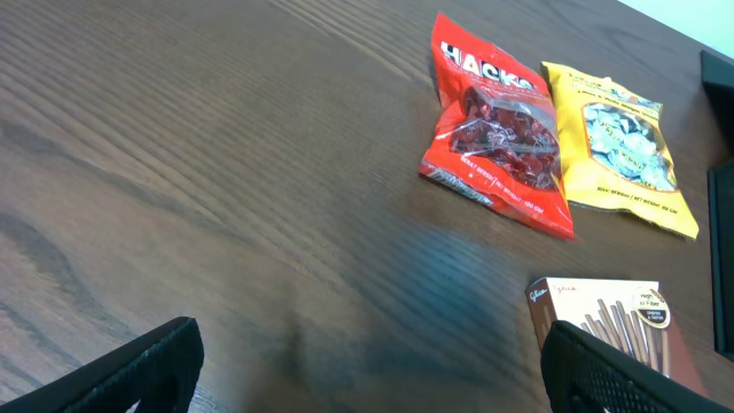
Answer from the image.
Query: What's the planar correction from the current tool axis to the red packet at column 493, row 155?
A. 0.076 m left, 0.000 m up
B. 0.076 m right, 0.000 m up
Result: B
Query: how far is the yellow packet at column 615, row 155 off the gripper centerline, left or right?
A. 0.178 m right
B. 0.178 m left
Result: A
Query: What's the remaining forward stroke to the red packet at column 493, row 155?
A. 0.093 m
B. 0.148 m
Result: B
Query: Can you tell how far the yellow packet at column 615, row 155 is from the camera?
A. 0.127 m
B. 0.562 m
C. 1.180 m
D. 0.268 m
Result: D
